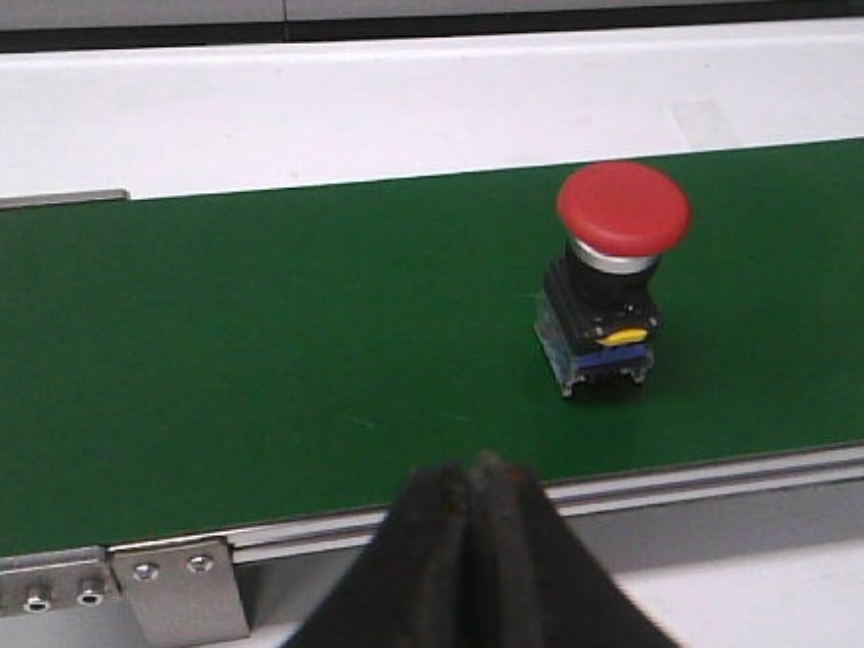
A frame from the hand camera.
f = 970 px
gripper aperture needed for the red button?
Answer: Approx. 3.7 cm
